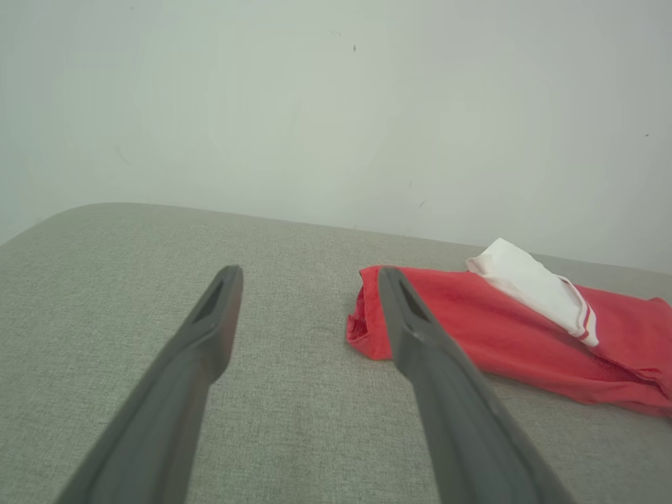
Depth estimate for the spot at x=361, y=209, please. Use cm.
68.6 cm
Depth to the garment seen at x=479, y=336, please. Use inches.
10.8 in
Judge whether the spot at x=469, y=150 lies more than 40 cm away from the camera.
yes
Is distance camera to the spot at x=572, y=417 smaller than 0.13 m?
no
